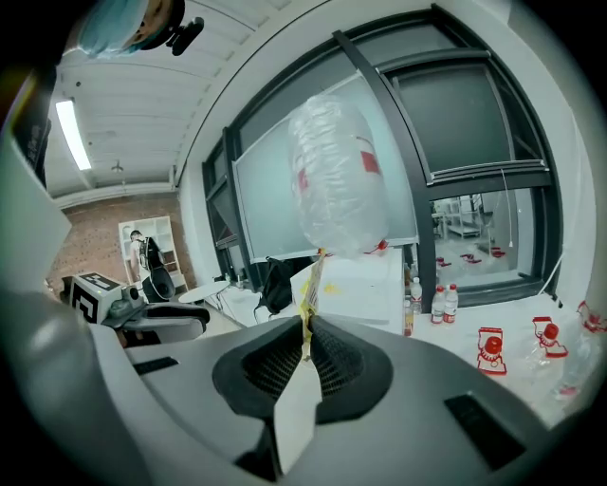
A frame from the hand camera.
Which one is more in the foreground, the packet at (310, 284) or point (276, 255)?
the packet at (310, 284)

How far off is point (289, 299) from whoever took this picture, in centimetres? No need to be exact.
124 centimetres

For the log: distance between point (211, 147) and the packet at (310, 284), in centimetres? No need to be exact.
292 centimetres

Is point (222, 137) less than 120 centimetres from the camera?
nope

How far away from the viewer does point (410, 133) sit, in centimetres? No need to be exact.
57 centimetres

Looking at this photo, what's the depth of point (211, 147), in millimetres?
1900 millimetres

